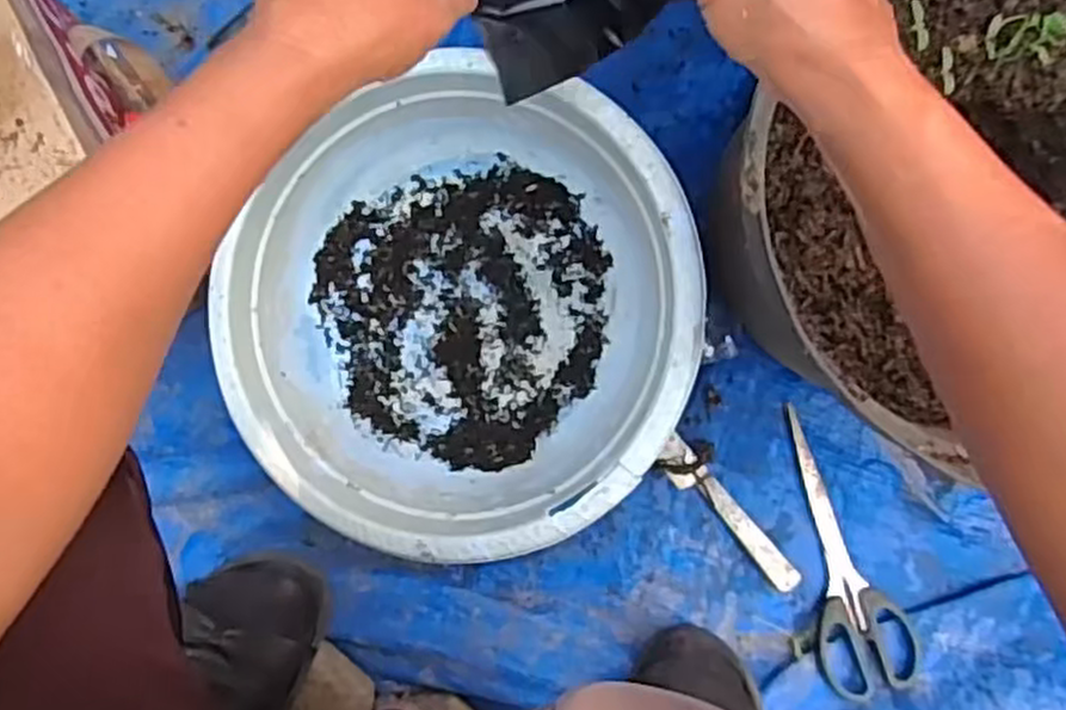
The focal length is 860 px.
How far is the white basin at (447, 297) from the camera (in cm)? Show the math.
Endpoints: (453, 45), (453, 564)
True size ≈ 34.0 cm
Apparent size = 564 - 45 = 519 px
Distance = focal length × true size / apparent size = 860 × 34.0 / 519 = 56.3 cm
